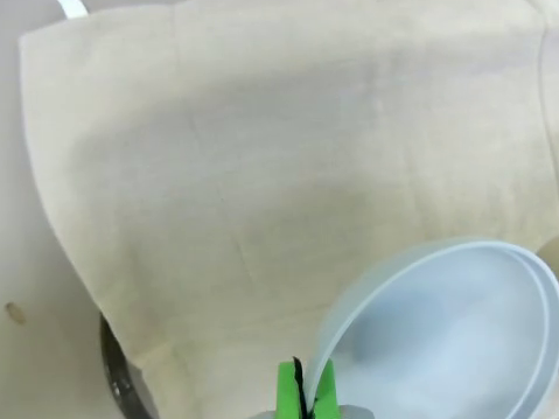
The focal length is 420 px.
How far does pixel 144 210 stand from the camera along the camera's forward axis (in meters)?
0.208

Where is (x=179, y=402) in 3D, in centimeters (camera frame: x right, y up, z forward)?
(-5.9, -11.2, 22.4)

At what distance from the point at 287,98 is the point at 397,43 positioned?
7.7 centimetres

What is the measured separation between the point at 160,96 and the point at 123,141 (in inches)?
1.16

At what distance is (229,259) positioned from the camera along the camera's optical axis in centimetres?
21.3

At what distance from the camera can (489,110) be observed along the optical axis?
245 mm

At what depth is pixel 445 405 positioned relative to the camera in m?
0.158

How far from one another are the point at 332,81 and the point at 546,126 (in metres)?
0.168

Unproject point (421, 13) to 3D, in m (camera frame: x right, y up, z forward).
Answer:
(0.088, 0.122, 0.233)

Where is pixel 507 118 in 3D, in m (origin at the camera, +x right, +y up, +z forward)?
(0.150, 0.062, 0.249)

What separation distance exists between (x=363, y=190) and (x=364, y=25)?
0.096 m

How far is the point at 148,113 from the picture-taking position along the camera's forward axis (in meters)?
0.201

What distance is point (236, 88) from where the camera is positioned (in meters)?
0.209

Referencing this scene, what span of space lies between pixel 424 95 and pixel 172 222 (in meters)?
0.159

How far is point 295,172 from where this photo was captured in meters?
0.218

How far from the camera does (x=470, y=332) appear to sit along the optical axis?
0.504 ft

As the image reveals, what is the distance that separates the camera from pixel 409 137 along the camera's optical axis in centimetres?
23.1

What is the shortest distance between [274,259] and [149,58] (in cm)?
12.2
